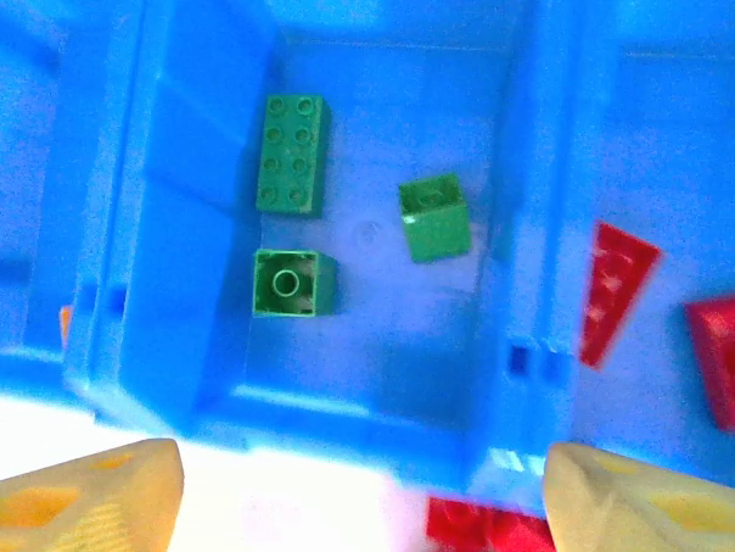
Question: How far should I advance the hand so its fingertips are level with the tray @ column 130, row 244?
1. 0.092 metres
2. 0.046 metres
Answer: 1

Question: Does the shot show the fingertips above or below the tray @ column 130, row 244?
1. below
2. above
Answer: 1

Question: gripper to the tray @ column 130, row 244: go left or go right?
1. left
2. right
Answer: 1

